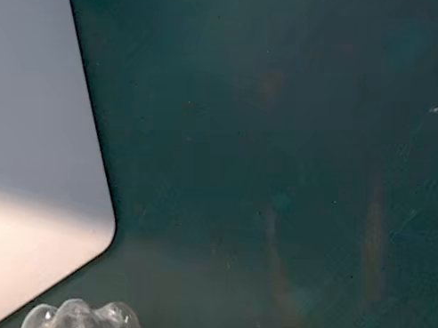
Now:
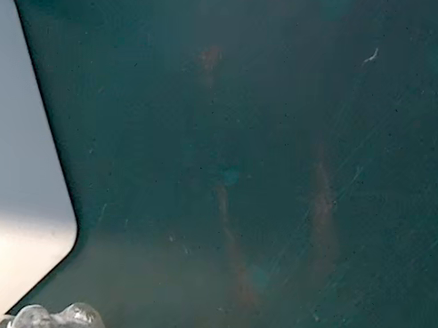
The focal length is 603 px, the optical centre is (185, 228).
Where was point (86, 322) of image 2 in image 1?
[121, 321]
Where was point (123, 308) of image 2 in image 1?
[156, 312]
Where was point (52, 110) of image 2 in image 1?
[98, 109]
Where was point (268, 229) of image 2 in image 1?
[315, 256]
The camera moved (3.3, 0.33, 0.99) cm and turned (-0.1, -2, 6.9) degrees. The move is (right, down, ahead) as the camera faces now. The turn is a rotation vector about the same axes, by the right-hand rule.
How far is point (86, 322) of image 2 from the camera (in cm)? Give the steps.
Same point in image 1: (121, 321)
Lens distortion: small, but non-square pixels can throw off triangulation
Depth by eye ≈ 29.0 cm
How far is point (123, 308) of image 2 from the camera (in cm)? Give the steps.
Same point in image 1: (156, 312)
Lens distortion: small, but non-square pixels can throw off triangulation
Depth by eye ≈ 31.3 cm
